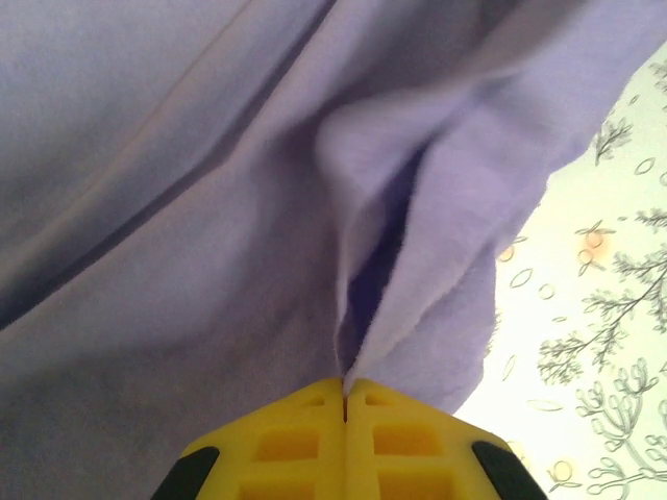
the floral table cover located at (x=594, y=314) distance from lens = 15.6 centimetres.
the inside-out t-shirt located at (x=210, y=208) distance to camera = 12.5 centimetres.
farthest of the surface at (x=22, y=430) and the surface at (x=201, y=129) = The surface at (x=201, y=129).
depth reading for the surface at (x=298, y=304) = 12.5 centimetres.
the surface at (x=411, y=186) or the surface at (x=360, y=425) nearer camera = The surface at (x=360, y=425).
